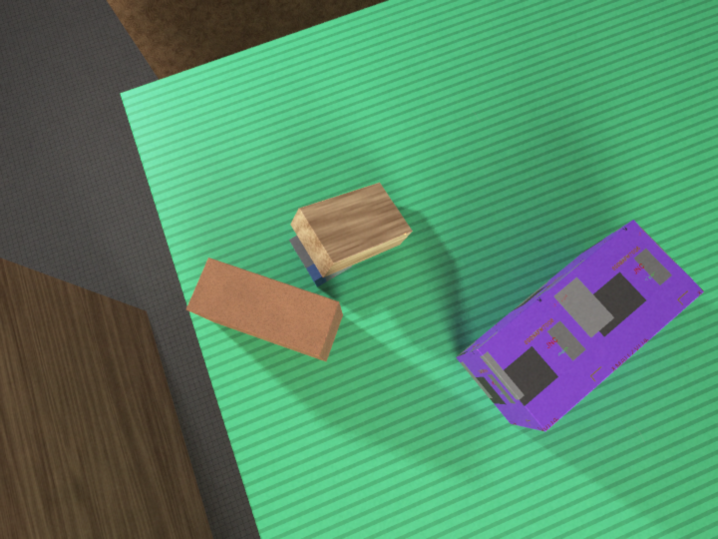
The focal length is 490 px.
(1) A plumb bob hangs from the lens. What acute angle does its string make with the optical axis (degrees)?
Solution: 14
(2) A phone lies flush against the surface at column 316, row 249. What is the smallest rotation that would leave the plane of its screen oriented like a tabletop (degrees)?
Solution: 62
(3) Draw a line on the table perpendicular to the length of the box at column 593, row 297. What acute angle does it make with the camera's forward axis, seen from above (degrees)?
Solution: 38
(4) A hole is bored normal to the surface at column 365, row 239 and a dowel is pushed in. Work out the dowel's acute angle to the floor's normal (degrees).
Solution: 28
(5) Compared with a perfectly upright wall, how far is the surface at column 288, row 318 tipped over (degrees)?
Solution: 90
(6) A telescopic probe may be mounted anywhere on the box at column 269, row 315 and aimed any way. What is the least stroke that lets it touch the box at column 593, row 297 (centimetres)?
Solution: 12
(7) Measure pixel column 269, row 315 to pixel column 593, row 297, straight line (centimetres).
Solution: 26
